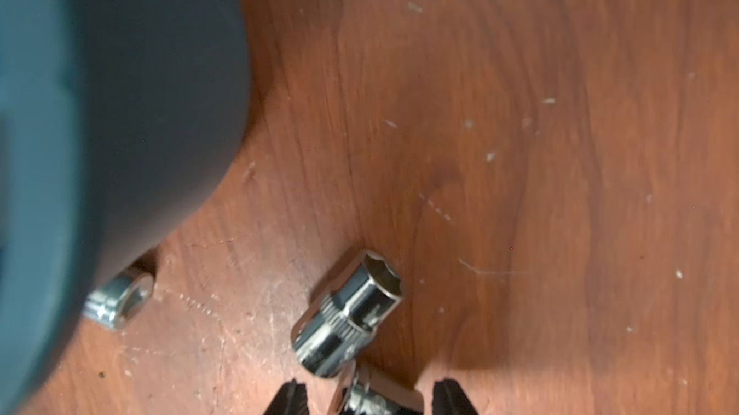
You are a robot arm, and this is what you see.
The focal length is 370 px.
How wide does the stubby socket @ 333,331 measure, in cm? Just about 1.6 centimetres.
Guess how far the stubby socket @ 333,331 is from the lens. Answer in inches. That's 3.4 inches.
